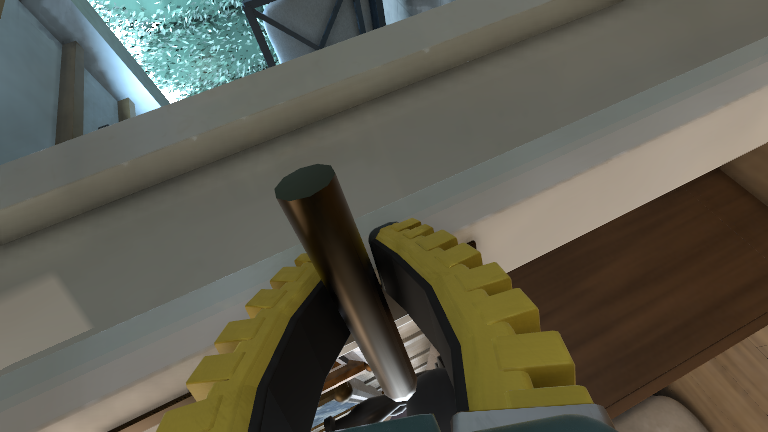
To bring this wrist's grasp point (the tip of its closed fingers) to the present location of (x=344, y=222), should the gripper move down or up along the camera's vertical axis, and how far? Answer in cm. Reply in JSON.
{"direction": "up", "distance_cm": 1.7}

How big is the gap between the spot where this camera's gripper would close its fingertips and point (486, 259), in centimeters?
9.5

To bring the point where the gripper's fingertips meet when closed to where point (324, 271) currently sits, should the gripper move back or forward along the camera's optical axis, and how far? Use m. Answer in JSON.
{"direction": "back", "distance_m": 0.045}

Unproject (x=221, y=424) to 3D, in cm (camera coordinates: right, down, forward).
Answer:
(-3.2, 4.2, 6.8)

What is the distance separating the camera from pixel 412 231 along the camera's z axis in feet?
0.398

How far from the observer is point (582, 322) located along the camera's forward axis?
0.788 meters

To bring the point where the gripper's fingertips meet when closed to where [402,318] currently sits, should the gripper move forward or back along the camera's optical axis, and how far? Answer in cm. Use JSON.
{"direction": "forward", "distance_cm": 6.8}

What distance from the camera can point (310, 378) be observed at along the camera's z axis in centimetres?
9.7

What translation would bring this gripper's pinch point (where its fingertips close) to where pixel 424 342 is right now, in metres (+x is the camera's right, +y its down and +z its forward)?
(0.167, 0.488, 1.220)

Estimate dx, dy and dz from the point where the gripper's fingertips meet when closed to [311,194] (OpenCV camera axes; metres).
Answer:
(-0.012, -0.024, -0.061)

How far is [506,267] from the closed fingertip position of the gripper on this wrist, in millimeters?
115

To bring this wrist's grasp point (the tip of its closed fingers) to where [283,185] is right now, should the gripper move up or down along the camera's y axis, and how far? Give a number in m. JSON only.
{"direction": "up", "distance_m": 0.027}

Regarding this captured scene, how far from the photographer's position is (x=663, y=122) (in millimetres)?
213

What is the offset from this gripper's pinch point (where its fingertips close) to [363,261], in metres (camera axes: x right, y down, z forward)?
(-0.001, -0.006, -0.042)

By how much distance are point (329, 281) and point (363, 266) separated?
0.010m

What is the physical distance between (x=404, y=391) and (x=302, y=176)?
101 mm

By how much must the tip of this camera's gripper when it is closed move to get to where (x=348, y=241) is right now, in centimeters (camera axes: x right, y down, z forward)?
(-0.5, -1.2, -4.9)

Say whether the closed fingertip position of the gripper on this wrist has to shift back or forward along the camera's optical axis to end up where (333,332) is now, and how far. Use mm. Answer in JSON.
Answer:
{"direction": "back", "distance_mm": 27}

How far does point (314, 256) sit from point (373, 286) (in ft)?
0.074

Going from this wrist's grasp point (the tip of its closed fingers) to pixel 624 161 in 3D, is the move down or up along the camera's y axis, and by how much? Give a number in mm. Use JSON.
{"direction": "up", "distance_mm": 52}
